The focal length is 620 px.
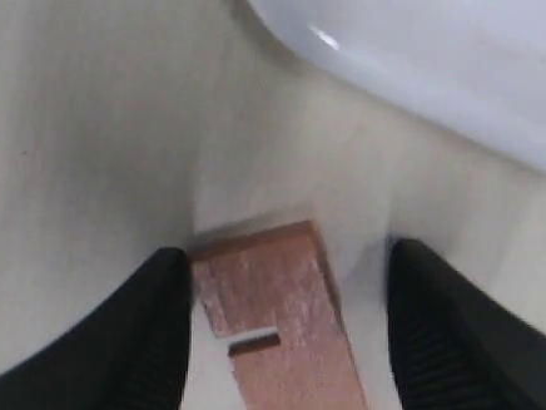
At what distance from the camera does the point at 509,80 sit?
0.11 metres

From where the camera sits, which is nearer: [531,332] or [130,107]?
[531,332]

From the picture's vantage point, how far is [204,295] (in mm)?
124

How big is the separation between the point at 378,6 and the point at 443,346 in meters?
0.06

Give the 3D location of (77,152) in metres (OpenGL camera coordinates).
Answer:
(-0.038, 0.010, -0.118)

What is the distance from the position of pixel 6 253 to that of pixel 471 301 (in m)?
0.09

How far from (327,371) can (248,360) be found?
0.02 m

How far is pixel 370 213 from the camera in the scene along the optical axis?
0.406ft

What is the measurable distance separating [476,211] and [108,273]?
7.5 cm

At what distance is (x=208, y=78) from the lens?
112mm

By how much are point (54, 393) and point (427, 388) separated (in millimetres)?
56

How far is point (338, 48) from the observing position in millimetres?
104

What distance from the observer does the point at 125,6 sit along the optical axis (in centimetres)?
10.7

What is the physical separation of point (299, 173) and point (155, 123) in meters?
0.03

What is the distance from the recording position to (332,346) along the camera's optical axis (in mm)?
132

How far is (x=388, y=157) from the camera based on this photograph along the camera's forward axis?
0.12m

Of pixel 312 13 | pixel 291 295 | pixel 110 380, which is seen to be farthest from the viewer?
pixel 291 295

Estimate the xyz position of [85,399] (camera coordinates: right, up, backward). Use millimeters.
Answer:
(-20, -20, -68)

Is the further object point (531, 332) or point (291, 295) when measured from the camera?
point (291, 295)

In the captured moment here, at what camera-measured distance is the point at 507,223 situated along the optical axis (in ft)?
0.41

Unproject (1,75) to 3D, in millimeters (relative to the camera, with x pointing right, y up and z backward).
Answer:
(-50, 24, -111)

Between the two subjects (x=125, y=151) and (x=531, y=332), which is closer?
(x=531, y=332)

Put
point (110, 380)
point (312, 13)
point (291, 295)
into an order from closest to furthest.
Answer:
point (110, 380)
point (312, 13)
point (291, 295)
